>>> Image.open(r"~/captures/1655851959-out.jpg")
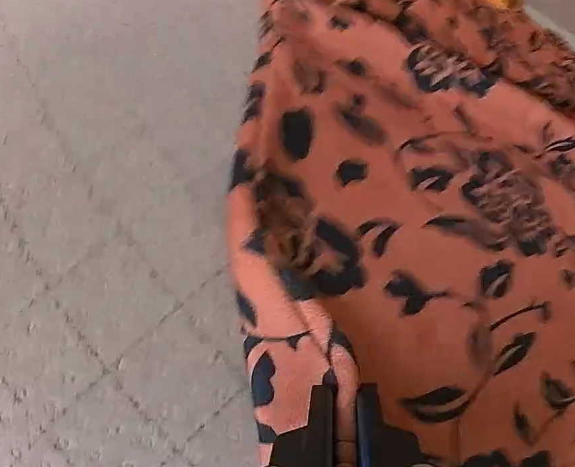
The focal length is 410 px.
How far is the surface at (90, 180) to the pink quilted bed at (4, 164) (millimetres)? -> Roughly 49 millimetres
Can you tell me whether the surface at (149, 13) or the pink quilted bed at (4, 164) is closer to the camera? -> The pink quilted bed at (4, 164)
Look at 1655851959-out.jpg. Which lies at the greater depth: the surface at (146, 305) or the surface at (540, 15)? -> The surface at (540, 15)
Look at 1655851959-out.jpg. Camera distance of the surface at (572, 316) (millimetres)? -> Roughly 201 millimetres
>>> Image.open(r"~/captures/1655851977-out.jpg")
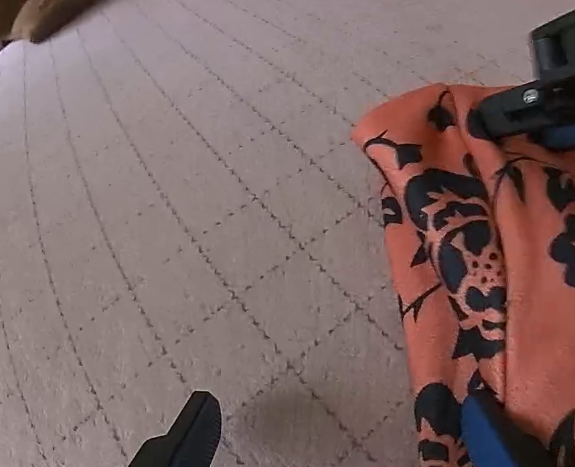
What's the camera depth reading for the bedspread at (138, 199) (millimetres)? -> Roughly 201 millimetres
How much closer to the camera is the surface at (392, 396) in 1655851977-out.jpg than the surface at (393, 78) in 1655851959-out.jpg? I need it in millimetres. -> 121 millimetres
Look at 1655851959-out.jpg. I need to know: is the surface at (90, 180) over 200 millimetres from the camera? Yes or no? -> No
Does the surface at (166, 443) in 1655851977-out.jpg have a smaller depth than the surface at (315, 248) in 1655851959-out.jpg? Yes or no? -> Yes
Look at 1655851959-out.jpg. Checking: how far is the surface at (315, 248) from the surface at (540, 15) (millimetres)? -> Roughly 701 millimetres
